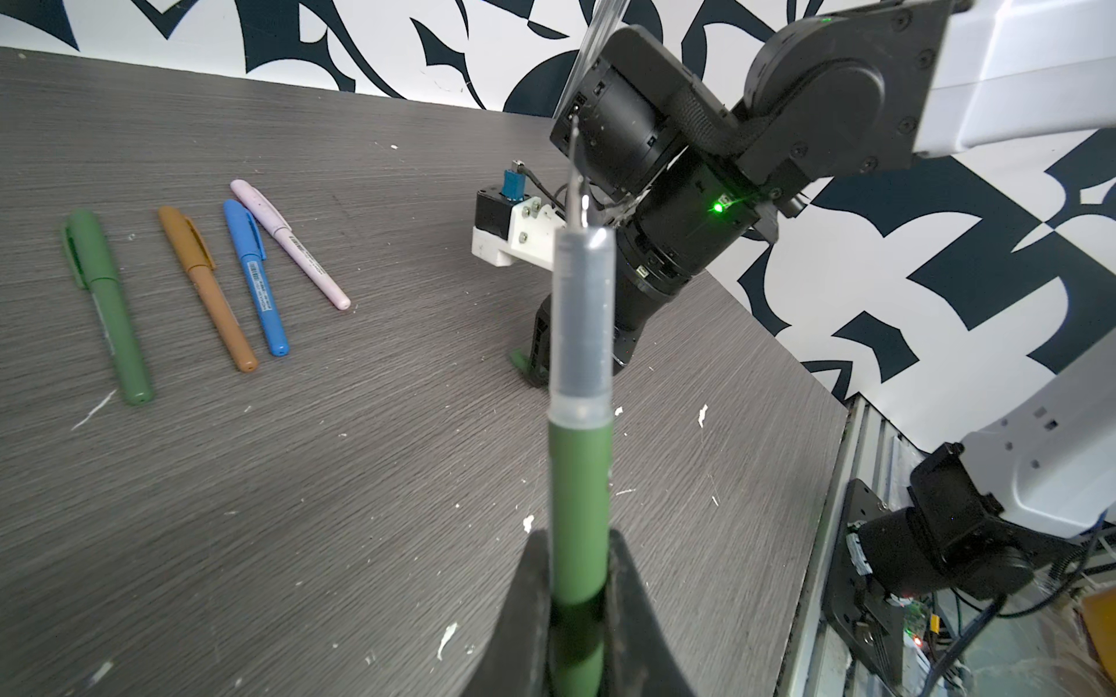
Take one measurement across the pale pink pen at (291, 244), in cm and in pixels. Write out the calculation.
Physical size ~ 14.1 cm
Endpoints: (236, 180), (347, 308)
Size in the image = sqrt((347 - 236)**2 + (308 - 180)**2) = 169 px
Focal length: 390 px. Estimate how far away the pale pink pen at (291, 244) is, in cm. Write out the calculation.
Distance = focal length * physical size / size in the image = 390 * 14.1 / 169 = 32.5 cm
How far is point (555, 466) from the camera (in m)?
0.064
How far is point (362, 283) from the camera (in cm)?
32.7
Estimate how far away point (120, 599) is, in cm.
16.8
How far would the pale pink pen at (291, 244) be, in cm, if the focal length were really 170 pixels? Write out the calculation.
Distance = focal length * physical size / size in the image = 170 * 14.1 / 169 = 14.2 cm
